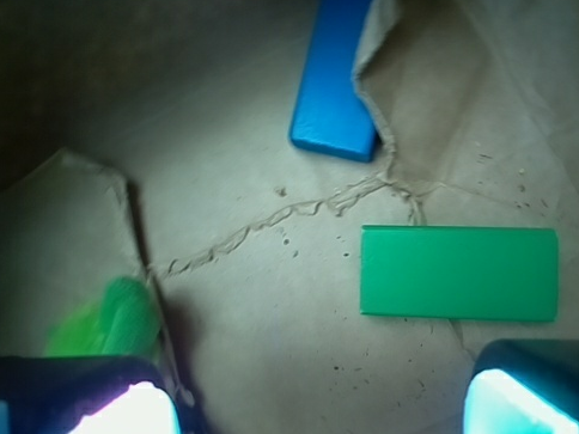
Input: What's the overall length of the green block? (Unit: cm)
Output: Approximately 6.0 cm
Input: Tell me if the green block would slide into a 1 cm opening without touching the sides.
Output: No
